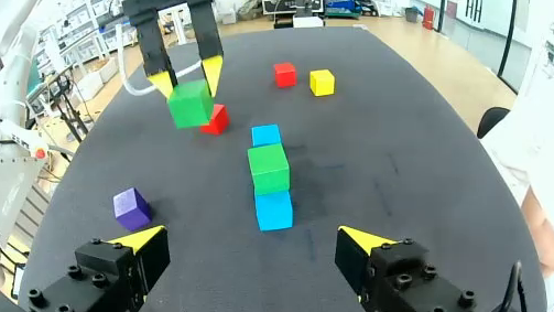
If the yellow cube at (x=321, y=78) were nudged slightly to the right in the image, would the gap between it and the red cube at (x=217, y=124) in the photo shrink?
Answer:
No
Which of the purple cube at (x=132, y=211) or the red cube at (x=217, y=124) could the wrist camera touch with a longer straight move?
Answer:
The red cube
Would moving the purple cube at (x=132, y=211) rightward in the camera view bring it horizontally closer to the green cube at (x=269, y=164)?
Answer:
Yes
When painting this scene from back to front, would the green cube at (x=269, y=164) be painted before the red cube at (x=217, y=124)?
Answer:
No
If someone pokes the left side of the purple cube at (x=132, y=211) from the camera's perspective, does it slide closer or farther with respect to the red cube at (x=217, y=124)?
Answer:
Closer
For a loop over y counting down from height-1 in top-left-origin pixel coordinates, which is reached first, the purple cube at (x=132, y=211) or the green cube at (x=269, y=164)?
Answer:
The purple cube
